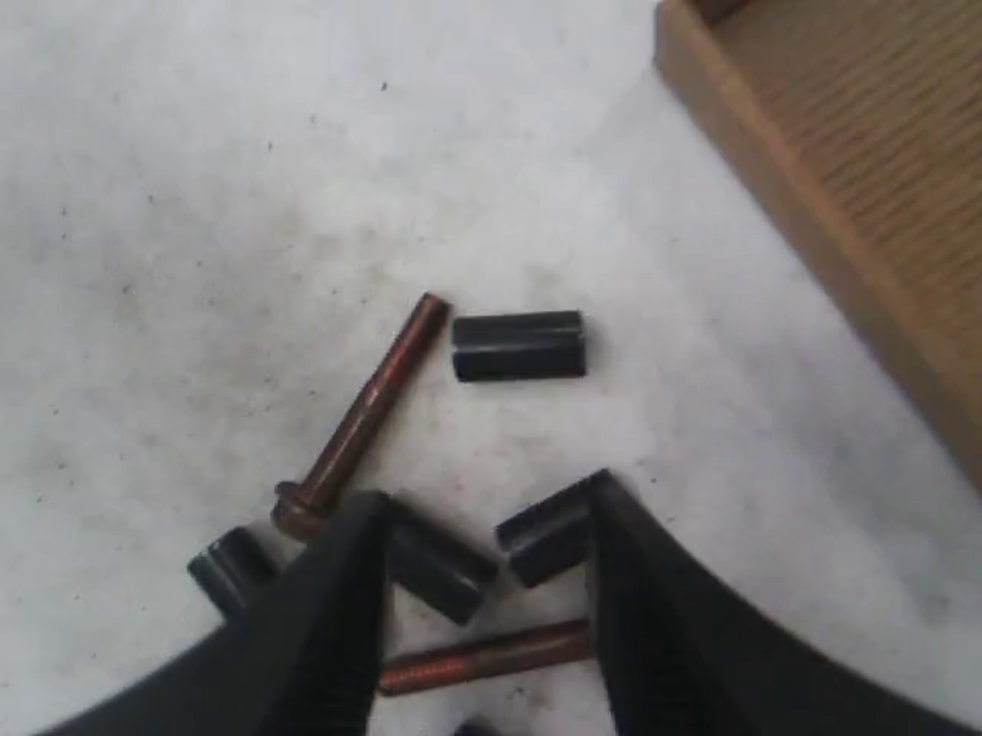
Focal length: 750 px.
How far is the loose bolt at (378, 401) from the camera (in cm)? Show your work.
Real size ≈ 7.4 cm
Endpoints: (281, 530), (452, 305)
Size in the image = √((452 − 281)² + (530 − 305)²) = 283 px
Depth = focal length × real size / size in the image = 750 × 7.4 / 283 = 19.6 cm
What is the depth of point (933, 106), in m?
0.196
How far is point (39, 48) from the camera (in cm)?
22.2
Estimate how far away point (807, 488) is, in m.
0.197
